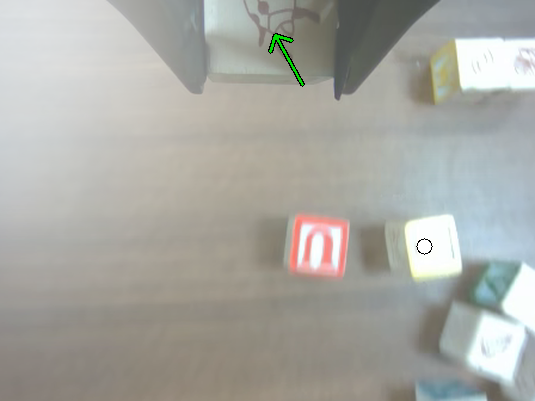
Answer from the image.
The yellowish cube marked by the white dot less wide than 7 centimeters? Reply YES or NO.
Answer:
YES
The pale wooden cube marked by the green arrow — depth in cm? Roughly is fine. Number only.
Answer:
8
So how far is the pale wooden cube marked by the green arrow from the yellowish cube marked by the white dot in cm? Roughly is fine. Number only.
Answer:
16
